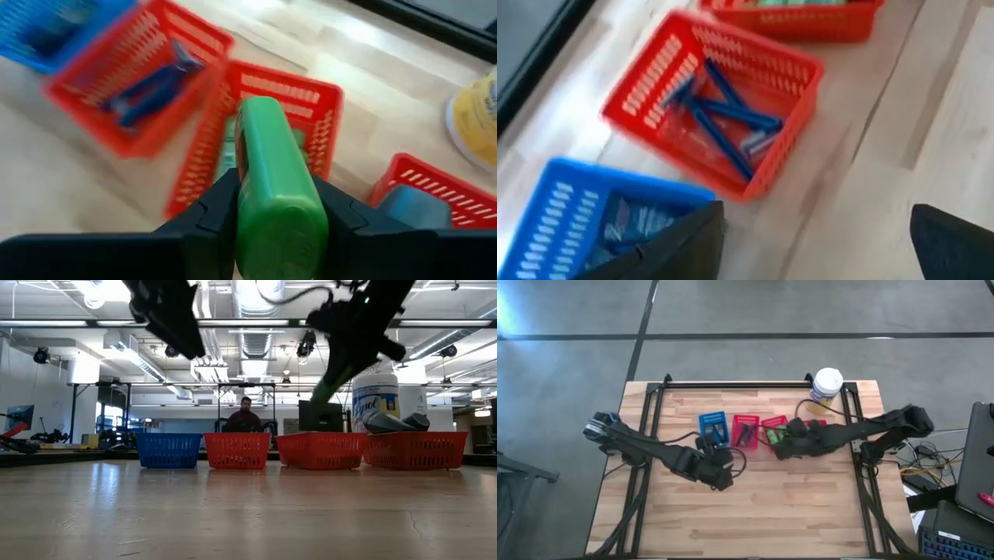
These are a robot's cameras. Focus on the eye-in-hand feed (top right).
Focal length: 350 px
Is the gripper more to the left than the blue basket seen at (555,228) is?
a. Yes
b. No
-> b
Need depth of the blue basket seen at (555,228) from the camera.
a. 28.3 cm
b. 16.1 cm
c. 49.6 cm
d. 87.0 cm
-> a
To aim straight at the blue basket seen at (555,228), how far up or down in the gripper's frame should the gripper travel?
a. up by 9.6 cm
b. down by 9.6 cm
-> b
